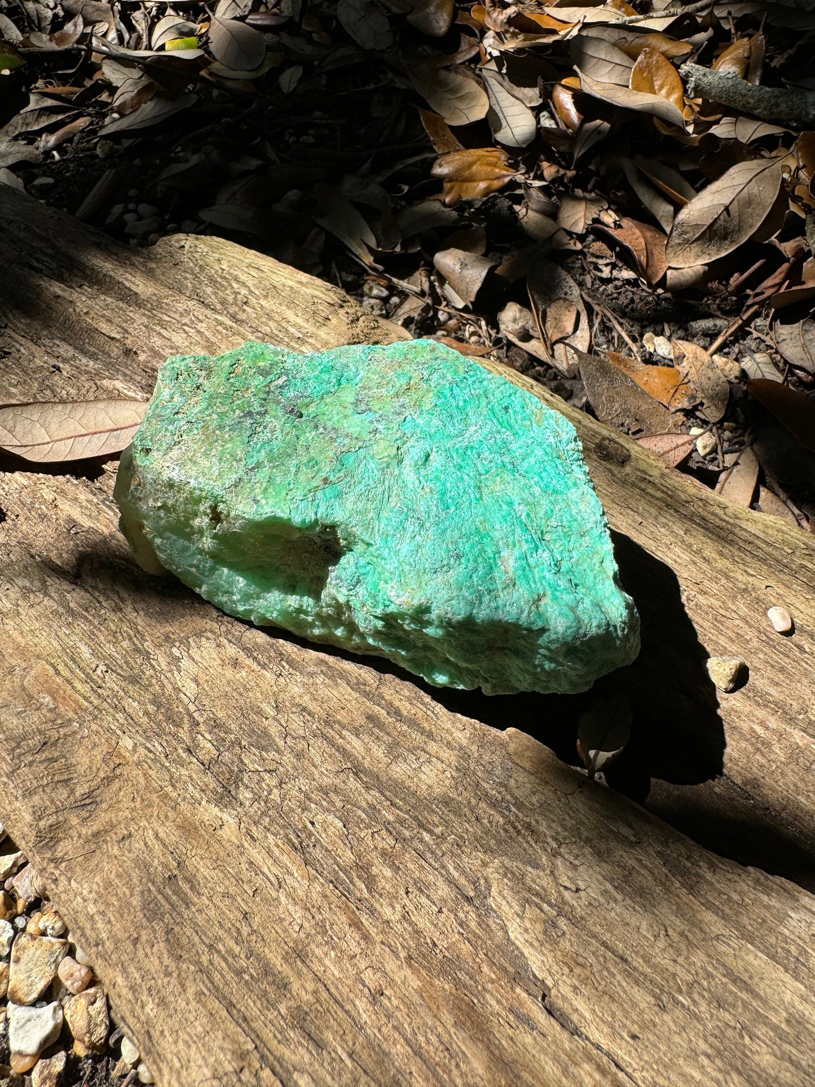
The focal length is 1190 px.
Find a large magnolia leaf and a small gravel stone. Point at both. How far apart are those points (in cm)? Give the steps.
Large magnolia leaf: pixel (724, 213), depth ≈ 55.7 cm
Small gravel stone: pixel (34, 967), depth ≈ 41.4 cm
Difference across the image ≈ 41.0 cm
Depth difference = 55.7 − 41.4 = 14.3 cm
Total distance = √(difference across the image² + depth difference²) = √(41.0² + 14.3²) = 43.4 cm
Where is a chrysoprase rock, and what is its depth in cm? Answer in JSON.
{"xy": [385, 510], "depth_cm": 37.9}
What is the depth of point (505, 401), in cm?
41.2
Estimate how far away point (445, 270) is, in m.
0.585
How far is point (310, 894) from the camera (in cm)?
37.1
